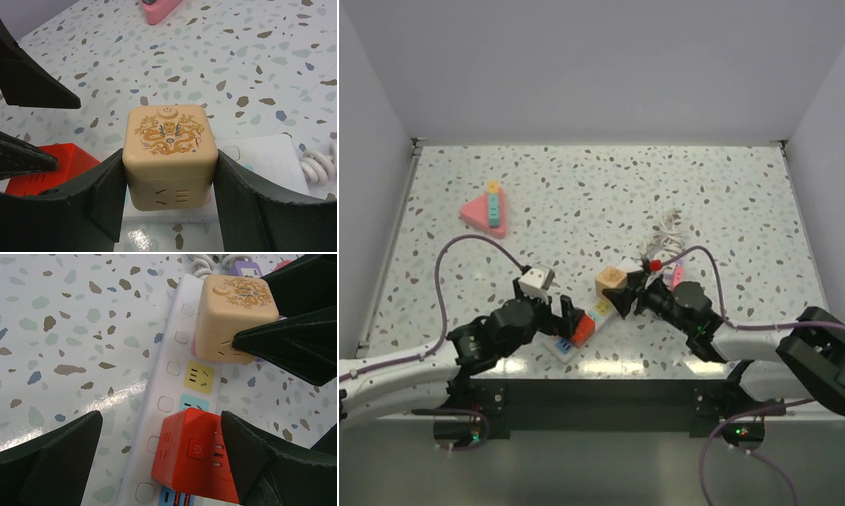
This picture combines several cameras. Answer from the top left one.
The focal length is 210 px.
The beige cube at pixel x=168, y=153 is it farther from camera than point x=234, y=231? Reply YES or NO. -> YES
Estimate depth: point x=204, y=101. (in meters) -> ~0.288 m
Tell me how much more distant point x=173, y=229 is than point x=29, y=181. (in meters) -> ~0.038 m
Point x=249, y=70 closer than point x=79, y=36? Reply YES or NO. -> YES
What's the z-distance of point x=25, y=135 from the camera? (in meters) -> ~0.332 m
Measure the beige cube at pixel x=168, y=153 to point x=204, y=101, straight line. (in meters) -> ~0.185 m
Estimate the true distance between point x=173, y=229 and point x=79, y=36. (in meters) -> ~0.444 m
